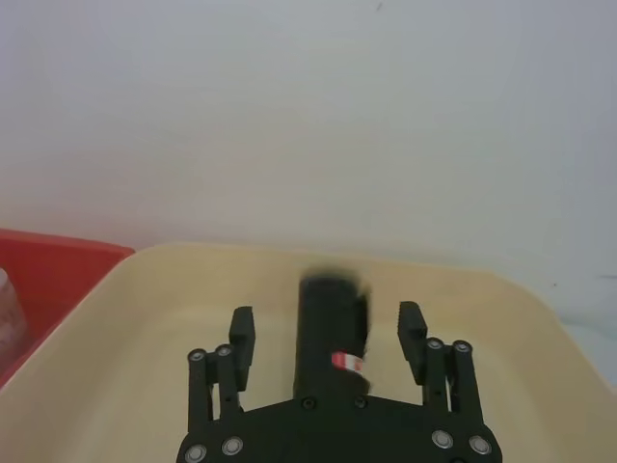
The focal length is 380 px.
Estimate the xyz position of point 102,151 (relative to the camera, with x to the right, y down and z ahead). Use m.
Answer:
(-0.209, -0.080, 0.383)

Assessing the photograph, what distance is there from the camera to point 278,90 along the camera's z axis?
34.0cm

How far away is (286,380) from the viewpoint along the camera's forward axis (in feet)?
1.055

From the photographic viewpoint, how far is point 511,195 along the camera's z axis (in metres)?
0.371

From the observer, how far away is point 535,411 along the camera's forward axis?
31.2 centimetres

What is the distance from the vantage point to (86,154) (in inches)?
15.23

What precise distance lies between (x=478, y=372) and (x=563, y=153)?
0.217 meters

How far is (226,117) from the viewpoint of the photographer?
355 millimetres

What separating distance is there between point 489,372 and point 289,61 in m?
0.334

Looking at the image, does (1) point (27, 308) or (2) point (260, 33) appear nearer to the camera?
(2) point (260, 33)

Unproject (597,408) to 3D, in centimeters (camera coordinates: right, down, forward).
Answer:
(19.9, 12.3, 26.1)

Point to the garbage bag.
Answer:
(328, 327)

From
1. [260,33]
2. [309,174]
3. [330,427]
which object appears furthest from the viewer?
[309,174]

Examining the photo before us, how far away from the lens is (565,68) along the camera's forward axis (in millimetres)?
314

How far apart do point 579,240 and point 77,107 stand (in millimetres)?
521

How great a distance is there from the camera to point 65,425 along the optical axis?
10.06 inches

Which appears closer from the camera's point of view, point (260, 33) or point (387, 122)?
point (260, 33)

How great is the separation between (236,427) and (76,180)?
0.389 meters
